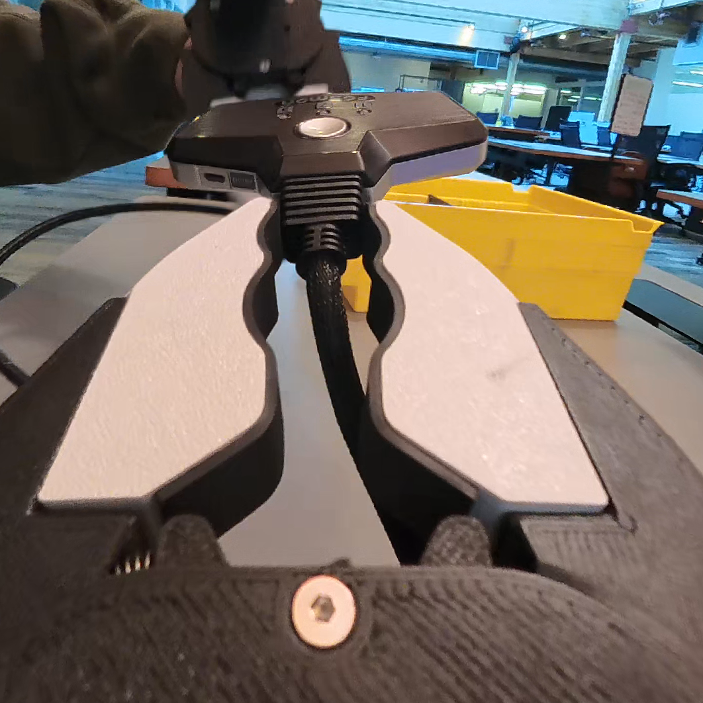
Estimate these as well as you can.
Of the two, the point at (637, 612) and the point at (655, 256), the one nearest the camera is the point at (637, 612).
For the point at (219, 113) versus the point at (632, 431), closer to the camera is the point at (632, 431).
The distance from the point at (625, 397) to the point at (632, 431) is 0.6cm.
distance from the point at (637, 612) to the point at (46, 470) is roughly 6.8cm
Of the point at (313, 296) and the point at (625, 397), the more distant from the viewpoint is the point at (313, 296).
